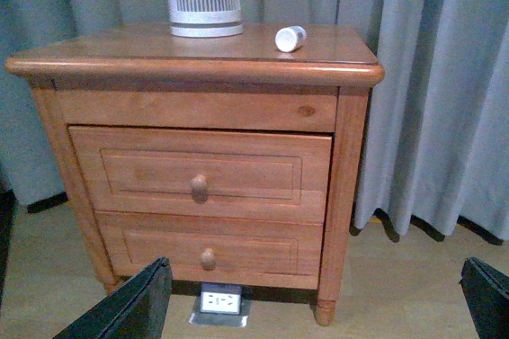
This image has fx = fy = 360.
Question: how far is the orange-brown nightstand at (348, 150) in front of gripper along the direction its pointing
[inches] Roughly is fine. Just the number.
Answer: 15

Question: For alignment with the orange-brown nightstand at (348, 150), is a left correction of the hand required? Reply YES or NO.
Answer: NO

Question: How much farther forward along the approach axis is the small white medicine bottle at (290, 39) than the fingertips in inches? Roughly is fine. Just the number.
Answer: 17

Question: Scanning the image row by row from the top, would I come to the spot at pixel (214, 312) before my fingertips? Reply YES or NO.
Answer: NO

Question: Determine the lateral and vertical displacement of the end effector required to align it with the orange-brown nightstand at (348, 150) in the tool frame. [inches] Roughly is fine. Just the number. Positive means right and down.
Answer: (3, 5)

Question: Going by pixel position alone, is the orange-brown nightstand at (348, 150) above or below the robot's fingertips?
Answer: above

